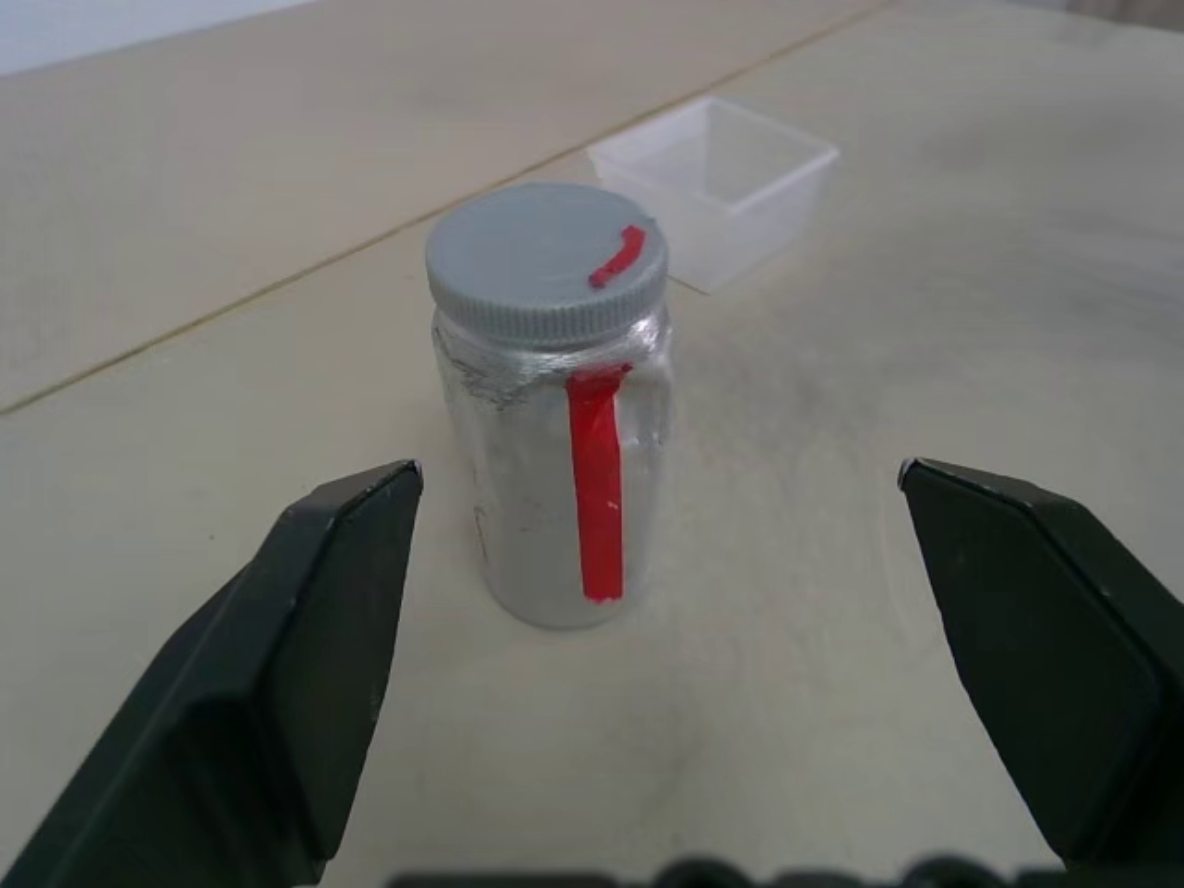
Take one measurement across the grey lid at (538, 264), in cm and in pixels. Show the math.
True span ≈ 4.4 cm
Edges: (426, 264), (666, 264)
Span in pixels = 666 − 426 = 240 px
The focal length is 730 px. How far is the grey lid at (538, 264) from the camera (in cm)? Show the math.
Depth = focal length × true span ÷ span in pixels = 730 × 4.4 ÷ 240 = 13.4 cm
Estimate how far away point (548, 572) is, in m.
0.180
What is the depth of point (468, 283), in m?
0.129
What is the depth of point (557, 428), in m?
0.141
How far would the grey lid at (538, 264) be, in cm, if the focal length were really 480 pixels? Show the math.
Depth = focal length × true span ÷ span in pixels = 480 × 4.4 ÷ 240 = 8.8 cm
